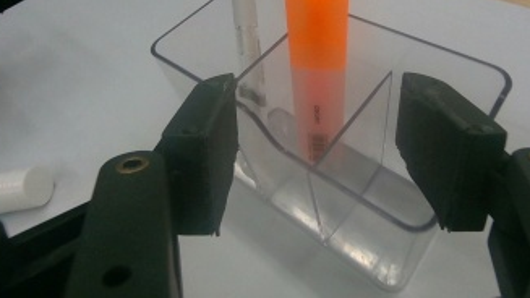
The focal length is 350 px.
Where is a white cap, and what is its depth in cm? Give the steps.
Pixel: (17, 190)
Edges: (14, 172), (21, 210)
Size in the image = sqrt((21 - 14)**2 + (210 - 172)**2) = 39 px
Real size ~ 2.4 cm
Distance = focal length * real size / size in the image = 350 * 2.4 / 39 = 21.5 cm
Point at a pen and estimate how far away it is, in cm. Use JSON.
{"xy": [252, 86], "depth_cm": 14.7}
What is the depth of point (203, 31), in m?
0.168
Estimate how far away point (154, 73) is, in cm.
29.3
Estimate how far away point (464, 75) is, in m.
0.127
